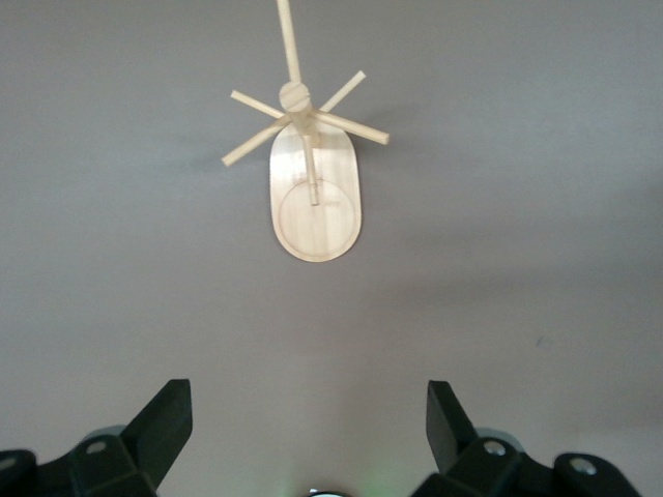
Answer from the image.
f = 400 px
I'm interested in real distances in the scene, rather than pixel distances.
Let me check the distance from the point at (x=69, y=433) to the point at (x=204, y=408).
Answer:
23.7 centimeters.
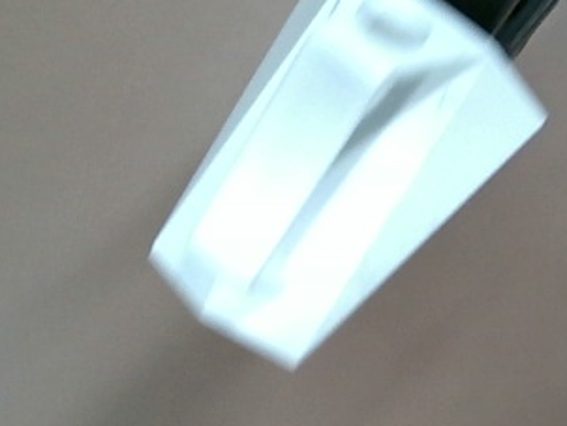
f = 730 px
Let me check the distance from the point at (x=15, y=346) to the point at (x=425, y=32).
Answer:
50.7 centimeters.
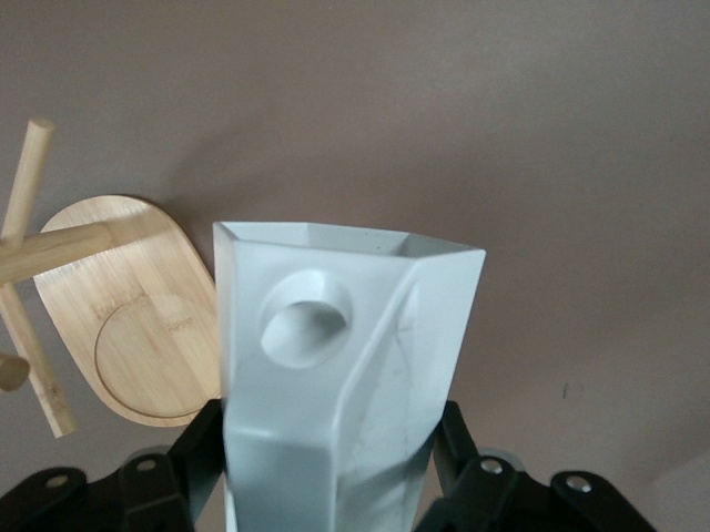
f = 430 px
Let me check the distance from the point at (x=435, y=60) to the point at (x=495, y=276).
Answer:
21.7 centimeters.
